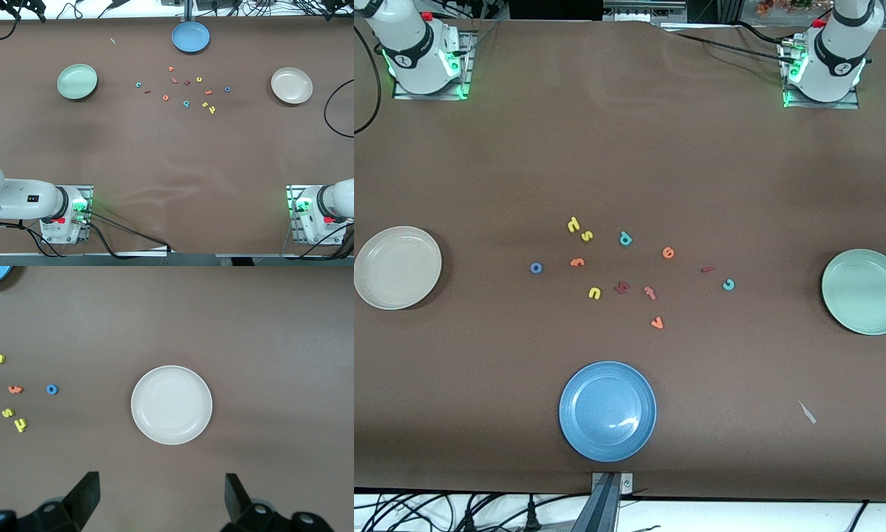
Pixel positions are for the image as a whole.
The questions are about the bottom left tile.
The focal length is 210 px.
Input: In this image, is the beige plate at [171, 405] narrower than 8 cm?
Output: no
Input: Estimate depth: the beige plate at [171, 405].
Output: ~0.543 m
